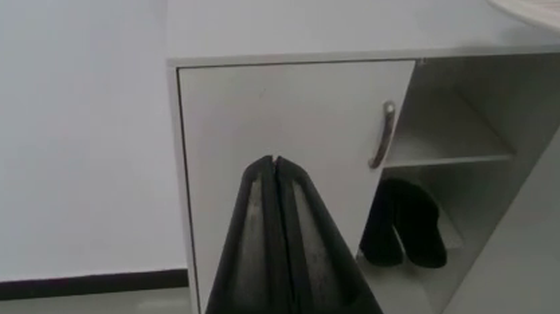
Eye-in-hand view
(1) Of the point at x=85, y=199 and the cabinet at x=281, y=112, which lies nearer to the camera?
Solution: The cabinet at x=281, y=112.
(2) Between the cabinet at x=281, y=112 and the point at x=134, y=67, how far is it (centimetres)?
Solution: 32.2 centimetres.
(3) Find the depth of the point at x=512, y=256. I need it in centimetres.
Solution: 66.5 centimetres.
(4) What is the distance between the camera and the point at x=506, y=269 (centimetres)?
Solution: 67.7 centimetres.
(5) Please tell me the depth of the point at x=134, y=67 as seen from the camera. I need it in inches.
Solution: 25.5 inches.
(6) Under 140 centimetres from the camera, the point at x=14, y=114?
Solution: Yes.
